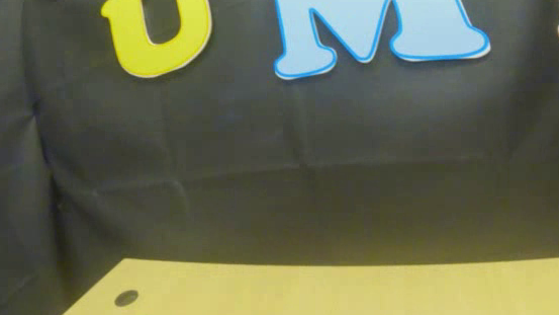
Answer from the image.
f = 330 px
Less than 100 cm from the camera: is that where point x=127, y=60 is? Yes.
Compute the norm of the vector from point x=177, y=7 to point x=276, y=203. Answer in cm. Digits only. 50.1
From where this photo was taken, how far away is point x=227, y=53, in cm? Digits only. 56.8
For point x=104, y=116 and point x=550, y=278, whose distance to the camera is larger? point x=104, y=116
Give the depth of point x=231, y=26 relative to the camera. Answer in cm. Digits only. 55.4
Could you estimate how far point x=177, y=7 is from the camera, in cm? Digits only. 58.3
How far away does point x=276, y=203 sit from the point where this was shot, in cm? Digits only. 59.1
Distance, point x=227, y=53 to point x=104, y=116, in cm? Digits only. 35.8
